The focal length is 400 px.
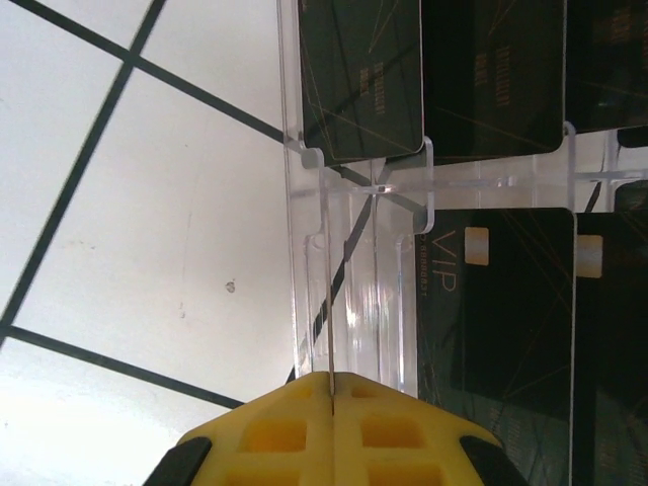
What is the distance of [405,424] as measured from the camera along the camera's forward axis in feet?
0.229

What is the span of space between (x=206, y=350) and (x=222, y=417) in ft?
0.271

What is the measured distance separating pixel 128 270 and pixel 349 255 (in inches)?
3.19

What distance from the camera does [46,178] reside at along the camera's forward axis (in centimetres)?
13.0

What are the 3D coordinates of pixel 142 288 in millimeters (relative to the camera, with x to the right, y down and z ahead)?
(-64, 14, 141)

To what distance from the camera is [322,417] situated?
69mm

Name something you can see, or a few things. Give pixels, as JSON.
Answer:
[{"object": "clear rack", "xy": [350, 294]}, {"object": "card", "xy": [330, 314]}]

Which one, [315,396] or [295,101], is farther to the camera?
[295,101]

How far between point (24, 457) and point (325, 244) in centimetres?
12.8

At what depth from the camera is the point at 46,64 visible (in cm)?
12.8

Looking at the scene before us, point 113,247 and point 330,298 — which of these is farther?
point 330,298

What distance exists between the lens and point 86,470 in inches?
5.58

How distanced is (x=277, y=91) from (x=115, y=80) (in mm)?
55

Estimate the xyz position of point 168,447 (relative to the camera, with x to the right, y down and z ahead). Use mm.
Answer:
(-58, 75, 148)

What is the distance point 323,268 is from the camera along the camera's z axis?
157 millimetres

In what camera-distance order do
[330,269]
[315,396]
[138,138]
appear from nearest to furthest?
1. [315,396]
2. [138,138]
3. [330,269]

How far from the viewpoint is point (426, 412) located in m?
0.070

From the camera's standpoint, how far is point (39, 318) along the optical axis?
134 millimetres
